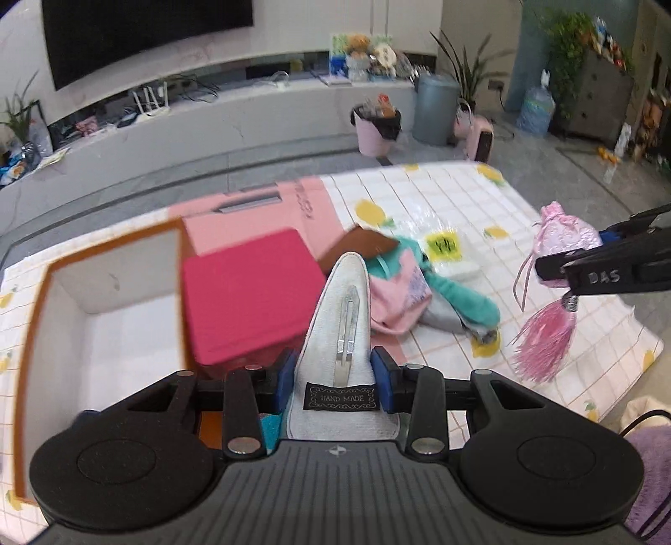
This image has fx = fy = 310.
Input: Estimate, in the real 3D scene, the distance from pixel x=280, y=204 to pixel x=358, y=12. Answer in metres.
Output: about 1.573 metres
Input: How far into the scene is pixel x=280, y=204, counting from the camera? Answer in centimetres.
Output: about 48.9 centimetres
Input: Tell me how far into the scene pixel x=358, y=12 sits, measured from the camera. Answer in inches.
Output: about 49.6 inches
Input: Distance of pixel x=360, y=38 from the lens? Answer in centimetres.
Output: about 134.6 centimetres
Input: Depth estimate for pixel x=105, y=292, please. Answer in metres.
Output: about 0.324 metres
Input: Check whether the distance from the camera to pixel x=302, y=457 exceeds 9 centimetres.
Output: no
